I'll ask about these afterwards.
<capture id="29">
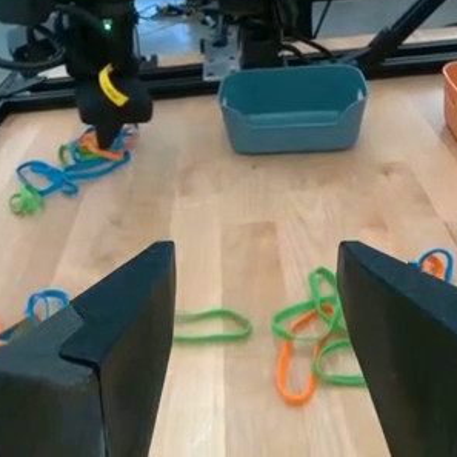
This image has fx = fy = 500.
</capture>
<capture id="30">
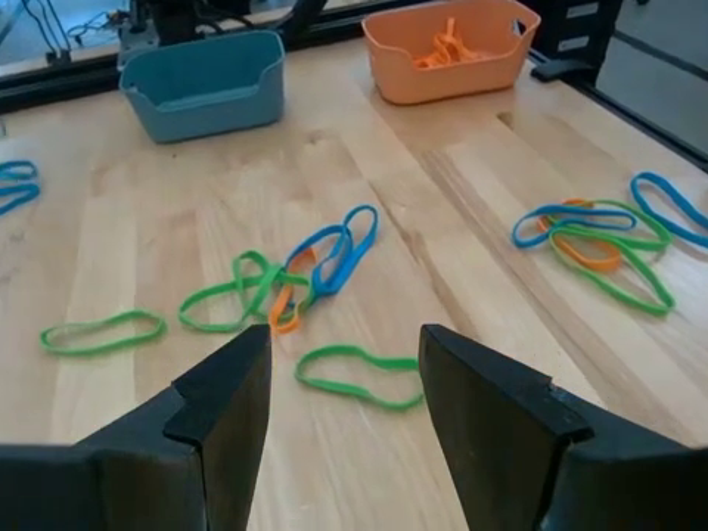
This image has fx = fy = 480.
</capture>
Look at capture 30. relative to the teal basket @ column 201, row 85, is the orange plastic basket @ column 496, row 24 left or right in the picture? right
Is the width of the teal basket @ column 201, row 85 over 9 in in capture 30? No
